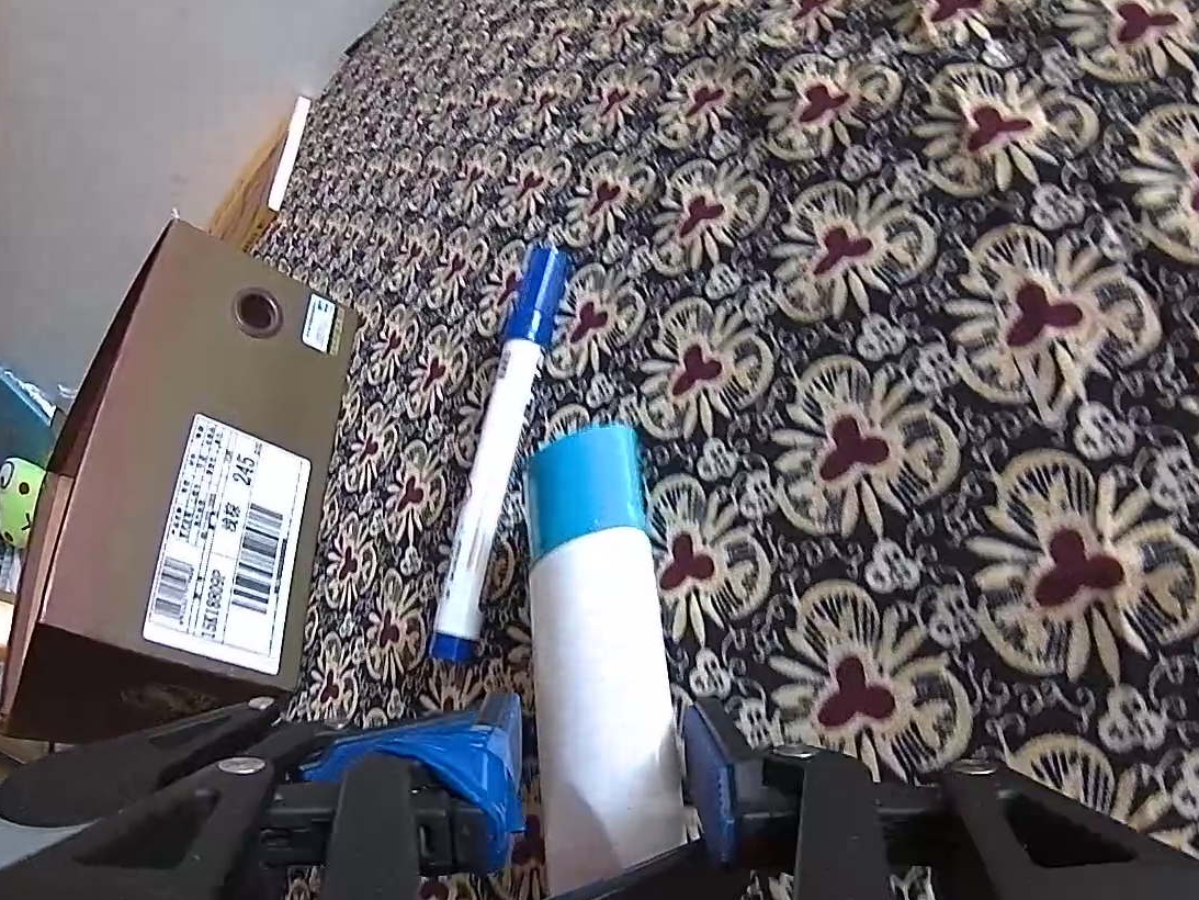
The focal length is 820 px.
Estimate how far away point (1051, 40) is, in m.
0.145
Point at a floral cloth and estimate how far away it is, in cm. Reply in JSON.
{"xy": [1027, 294], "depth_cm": 14.0}
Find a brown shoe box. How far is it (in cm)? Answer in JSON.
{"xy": [173, 537], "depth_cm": 28.6}
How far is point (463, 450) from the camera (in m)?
0.274
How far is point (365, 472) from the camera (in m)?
0.325
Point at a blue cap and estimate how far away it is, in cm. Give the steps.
Location: (583, 483)
Opposite edges: (526, 498), (642, 485)
Apparent span = sqrt((642 - 526)^2 + (498 - 485)^2) = 117 px
Actual span: about 2.8 cm
Distance = focal length * actual span / apparent span = 820 * 2.8 / 117 = 19.6 cm
